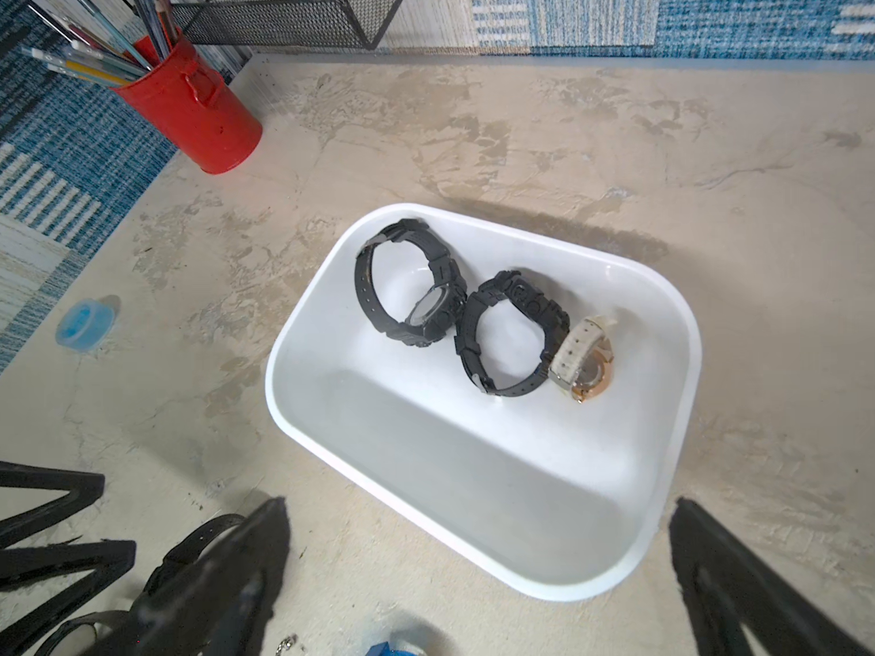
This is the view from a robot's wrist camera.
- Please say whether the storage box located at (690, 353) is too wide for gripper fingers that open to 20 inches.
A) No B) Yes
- A) No
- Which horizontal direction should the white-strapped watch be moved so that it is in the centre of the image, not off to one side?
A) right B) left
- B) left
